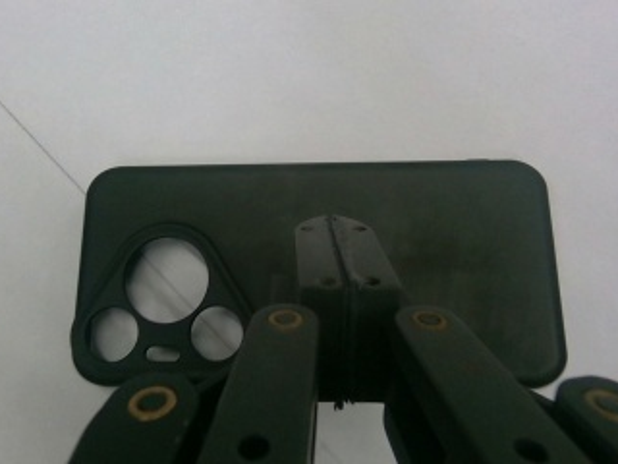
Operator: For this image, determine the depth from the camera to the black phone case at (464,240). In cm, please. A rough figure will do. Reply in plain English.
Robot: The black phone case at (464,240) sits about 15 cm away.
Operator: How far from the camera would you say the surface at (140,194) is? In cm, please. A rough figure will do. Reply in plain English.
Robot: Its depth is about 15 cm.
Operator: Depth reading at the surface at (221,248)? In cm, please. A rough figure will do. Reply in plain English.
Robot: Approximately 15 cm.
